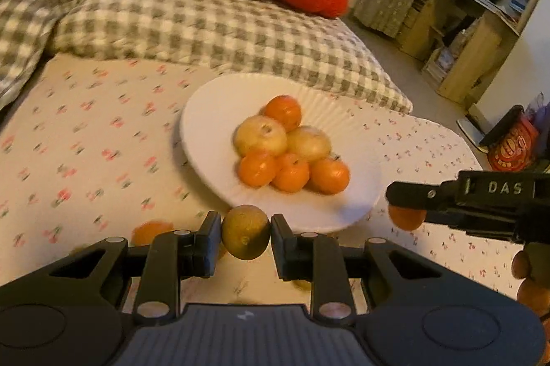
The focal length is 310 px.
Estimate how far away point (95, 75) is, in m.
0.344
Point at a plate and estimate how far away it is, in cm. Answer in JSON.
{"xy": [218, 107], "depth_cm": 31.8}
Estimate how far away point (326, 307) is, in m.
0.061
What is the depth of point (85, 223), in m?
0.222
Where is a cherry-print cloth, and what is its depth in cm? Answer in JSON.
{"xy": [89, 162], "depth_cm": 26.3}
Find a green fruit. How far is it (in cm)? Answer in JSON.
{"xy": [245, 225], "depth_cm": 13.9}
